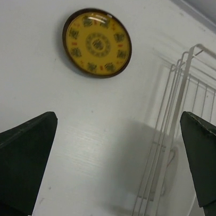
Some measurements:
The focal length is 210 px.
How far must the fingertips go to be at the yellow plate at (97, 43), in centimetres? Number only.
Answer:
30.7
